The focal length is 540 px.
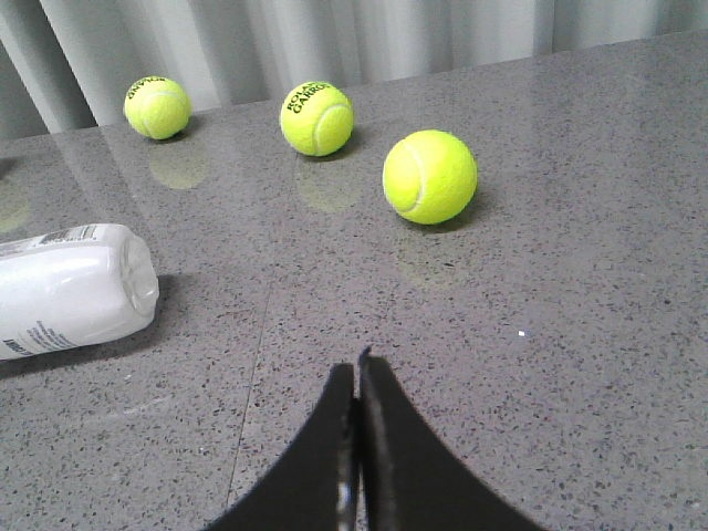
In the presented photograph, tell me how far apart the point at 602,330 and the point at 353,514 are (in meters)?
0.272

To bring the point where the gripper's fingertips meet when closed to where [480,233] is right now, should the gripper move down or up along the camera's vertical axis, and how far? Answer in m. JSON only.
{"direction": "up", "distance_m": 0.045}

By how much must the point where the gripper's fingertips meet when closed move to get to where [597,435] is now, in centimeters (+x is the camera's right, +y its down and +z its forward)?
(11.0, 5.1, 13.5)

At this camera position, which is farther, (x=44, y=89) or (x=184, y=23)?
(x=44, y=89)

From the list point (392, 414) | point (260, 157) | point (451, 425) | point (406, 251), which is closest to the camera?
point (392, 414)

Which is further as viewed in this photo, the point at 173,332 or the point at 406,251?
the point at 406,251

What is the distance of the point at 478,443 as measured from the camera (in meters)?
0.258

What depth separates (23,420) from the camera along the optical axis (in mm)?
316

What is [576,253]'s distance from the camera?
351mm

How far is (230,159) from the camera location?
54.6 cm

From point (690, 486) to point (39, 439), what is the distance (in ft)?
1.055

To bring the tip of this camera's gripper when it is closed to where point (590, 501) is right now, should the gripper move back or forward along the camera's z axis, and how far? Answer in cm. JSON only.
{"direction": "forward", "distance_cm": 11.2}

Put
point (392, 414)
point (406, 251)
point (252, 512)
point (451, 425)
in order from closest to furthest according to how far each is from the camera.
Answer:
point (252, 512) < point (392, 414) < point (451, 425) < point (406, 251)

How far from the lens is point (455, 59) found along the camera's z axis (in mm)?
673

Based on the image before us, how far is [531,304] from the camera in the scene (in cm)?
32.1

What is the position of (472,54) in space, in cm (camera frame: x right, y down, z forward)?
(14.9, -24.0, 66.5)

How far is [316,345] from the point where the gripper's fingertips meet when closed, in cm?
21.0

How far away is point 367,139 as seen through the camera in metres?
0.531

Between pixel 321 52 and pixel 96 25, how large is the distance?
0.263 meters

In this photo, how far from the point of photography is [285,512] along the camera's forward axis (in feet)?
0.212

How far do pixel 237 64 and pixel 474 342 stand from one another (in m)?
0.500

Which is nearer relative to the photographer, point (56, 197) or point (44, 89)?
point (56, 197)

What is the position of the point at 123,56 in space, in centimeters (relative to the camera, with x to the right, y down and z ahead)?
(-27.8, -24.0, 67.3)

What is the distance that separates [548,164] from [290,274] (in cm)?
22.7

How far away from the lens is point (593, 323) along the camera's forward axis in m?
0.303

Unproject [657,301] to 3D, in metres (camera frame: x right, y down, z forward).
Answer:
(0.172, 0.027, 0.308)

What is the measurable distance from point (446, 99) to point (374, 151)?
0.124 meters
